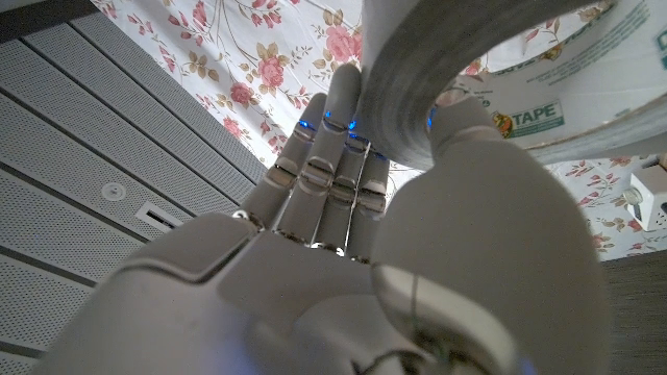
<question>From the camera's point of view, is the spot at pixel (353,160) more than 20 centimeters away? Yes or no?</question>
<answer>no</answer>
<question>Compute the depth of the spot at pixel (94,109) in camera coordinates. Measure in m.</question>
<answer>0.846 meters</answer>
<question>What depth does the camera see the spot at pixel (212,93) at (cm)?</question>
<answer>49.5 centimeters</answer>
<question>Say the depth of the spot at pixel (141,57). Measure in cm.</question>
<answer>97.3 centimeters</answer>
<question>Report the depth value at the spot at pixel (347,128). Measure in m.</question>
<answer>0.117 meters</answer>
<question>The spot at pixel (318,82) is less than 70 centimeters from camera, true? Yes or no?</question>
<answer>yes</answer>
